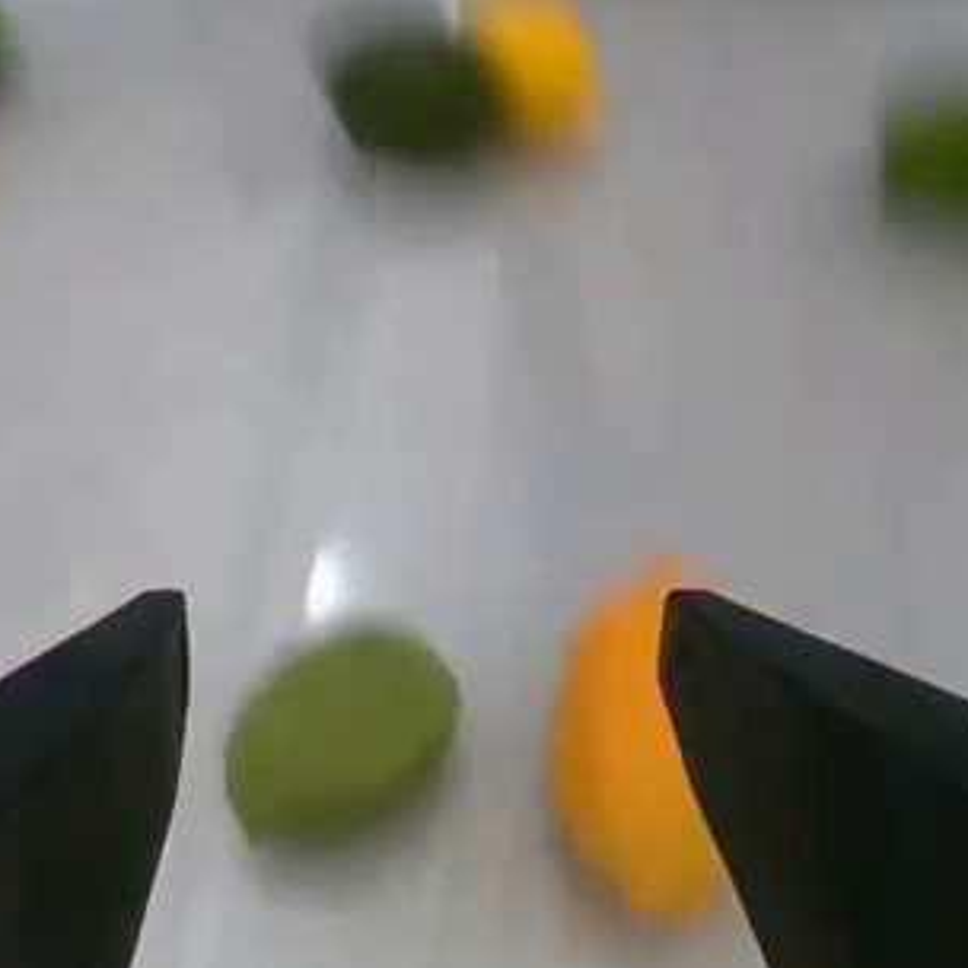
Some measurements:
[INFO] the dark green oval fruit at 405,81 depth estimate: 38.2 centimetres
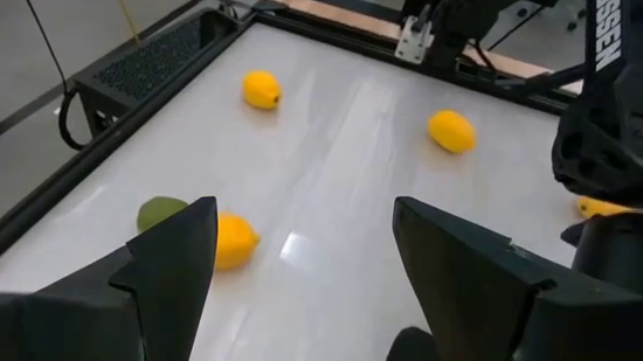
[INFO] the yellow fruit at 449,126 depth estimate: 52.8 centimetres
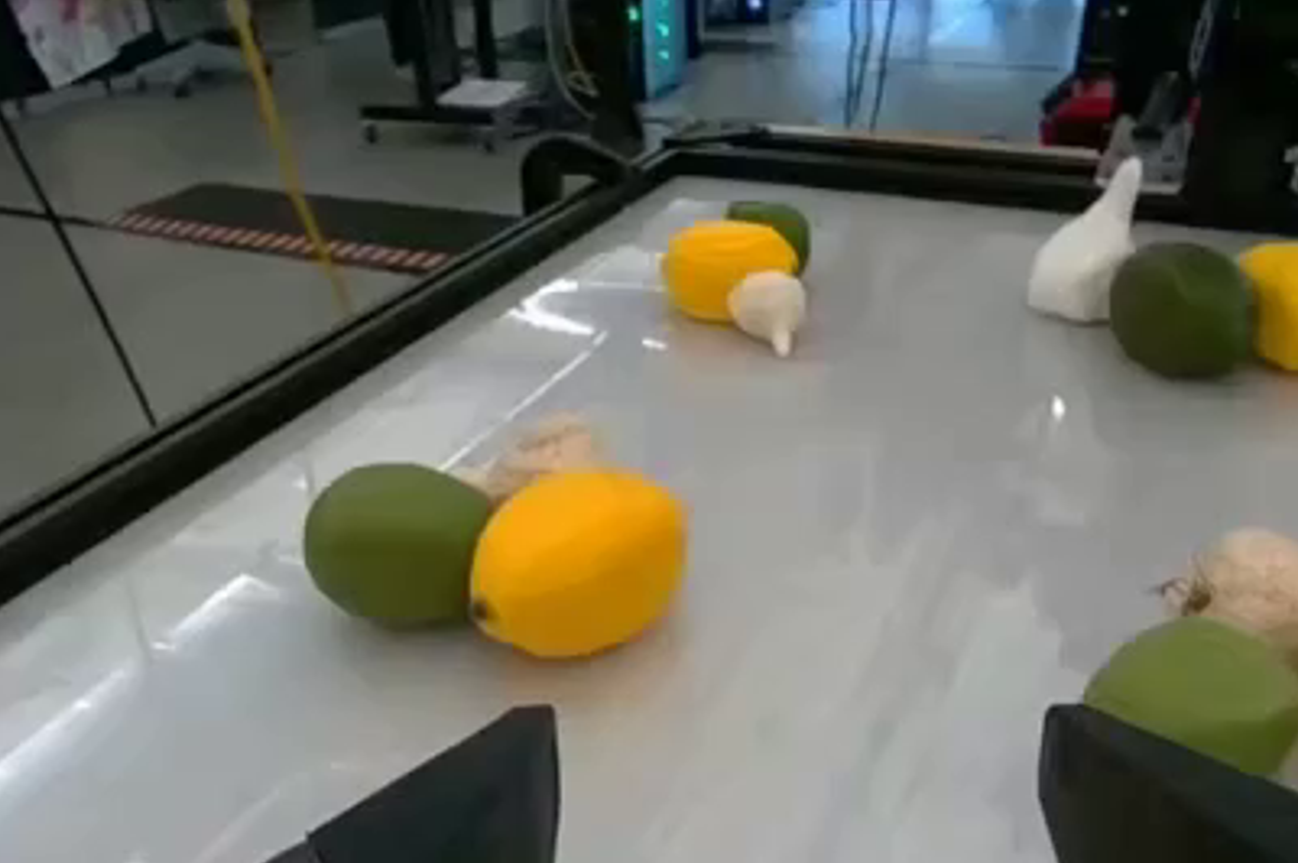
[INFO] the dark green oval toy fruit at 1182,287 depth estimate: 43.8 centimetres
